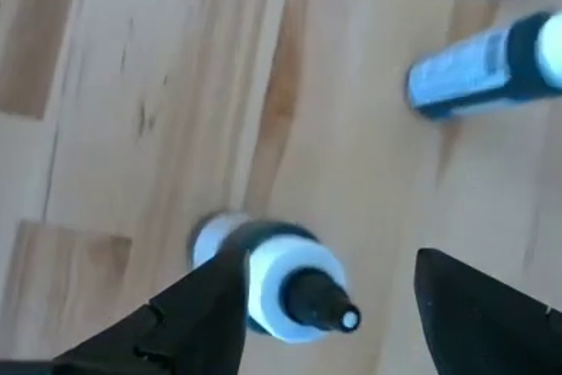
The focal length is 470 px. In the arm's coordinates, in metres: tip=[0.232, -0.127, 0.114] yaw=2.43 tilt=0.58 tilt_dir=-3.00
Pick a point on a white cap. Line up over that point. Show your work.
White cap: pixel (270, 294)
Going straight down, the gripper lands at: (310, 265)
Error right in the picture ~ -0.010 m
Error up in the picture ~ -0.008 m
Picture right, in the arm's axes = (cos(yaw), sin(yaw)) = (cos(2.43), sin(2.43)) = (-0.757, 0.653)
Picture up, in the arm's axes = (-sin(yaw), cos(yaw)) = (-0.653, -0.757)
Move = error right * picture right + error up * picture up = -0.010 * (-0.757, 0.653) + (-0.008) * (-0.653, -0.757) = (0.013, 0.000) m
New position = tip + move = (0.232, -0.127) + (0.013, 0.000) = (0.245, -0.127) m
Length of the move = sqrt(0.013**2 + 0.000**2) = 0.013 m
Lined up before moving (within 0.02 m)? 0.013 < 0.02, so yes
